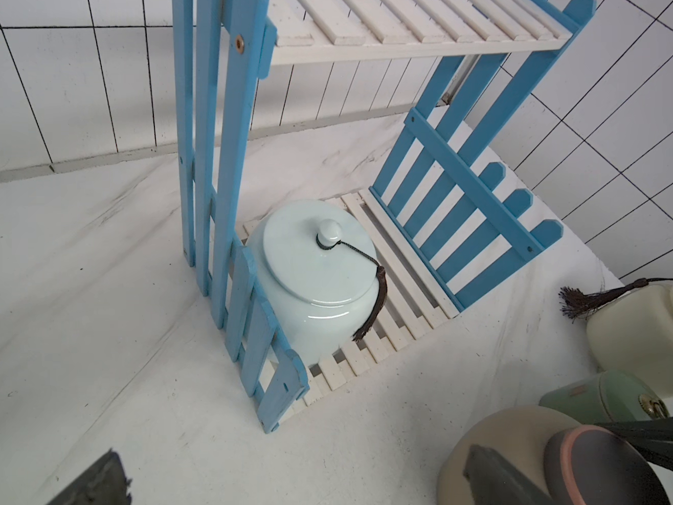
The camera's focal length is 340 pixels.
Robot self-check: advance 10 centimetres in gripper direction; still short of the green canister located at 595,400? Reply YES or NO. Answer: YES
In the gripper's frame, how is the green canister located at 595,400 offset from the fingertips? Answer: The gripper should go 31 centimetres to the right, 18 centimetres down and 19 centimetres forward.
